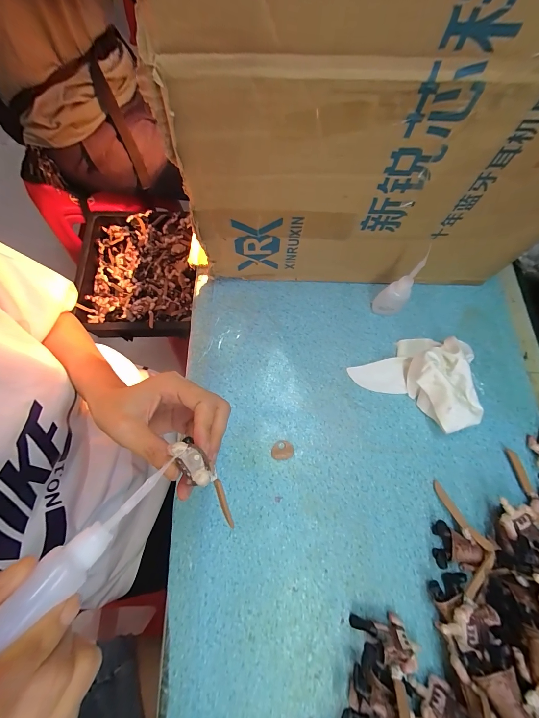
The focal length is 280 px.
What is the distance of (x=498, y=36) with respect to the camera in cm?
15.1

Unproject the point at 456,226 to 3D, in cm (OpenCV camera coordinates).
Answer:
(18.6, -13.3, 28.0)

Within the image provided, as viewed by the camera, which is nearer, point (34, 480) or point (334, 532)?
point (34, 480)

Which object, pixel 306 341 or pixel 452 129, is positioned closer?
pixel 452 129

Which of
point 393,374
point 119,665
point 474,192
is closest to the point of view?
point 474,192

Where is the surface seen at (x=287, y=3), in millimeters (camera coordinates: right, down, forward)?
(9, -177, 140)

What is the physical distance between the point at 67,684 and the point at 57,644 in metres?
0.015

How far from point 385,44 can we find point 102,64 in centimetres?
68.6

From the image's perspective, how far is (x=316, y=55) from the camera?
15.9 centimetres

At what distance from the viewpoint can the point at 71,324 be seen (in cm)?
34.0

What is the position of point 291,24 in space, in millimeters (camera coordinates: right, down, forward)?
(11, -175, 147)

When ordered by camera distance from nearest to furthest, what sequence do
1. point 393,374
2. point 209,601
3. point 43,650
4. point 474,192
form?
point 43,650, point 474,192, point 209,601, point 393,374

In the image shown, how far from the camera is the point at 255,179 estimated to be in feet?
0.751

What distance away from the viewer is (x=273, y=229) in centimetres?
28.2

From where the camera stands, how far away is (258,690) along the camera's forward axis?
0.817 feet

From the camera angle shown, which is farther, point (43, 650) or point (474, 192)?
point (474, 192)

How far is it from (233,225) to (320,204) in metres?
0.083

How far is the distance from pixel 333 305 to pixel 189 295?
1.166 feet

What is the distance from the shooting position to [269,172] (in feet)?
0.733

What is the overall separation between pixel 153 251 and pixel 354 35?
2.072 ft

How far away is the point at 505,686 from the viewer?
0.683 feet

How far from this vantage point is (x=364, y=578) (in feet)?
0.904

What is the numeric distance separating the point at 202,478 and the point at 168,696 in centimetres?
23.5
